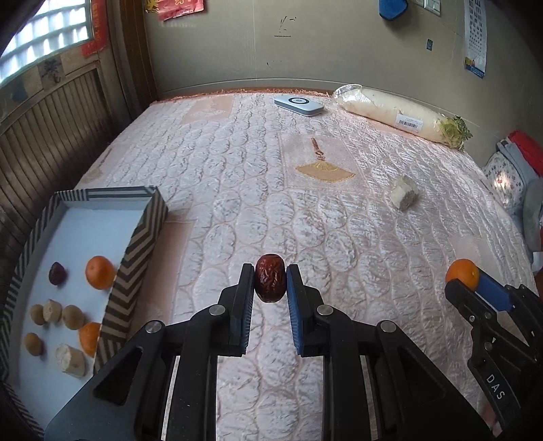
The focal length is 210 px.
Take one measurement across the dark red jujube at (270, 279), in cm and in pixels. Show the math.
Physical size ≈ 2.9 cm
Opposite edges: (270, 253), (270, 302)
Size in the image = 302 - 253 = 49 px
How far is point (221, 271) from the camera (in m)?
0.168
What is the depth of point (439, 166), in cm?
27.2
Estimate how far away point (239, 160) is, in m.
0.261
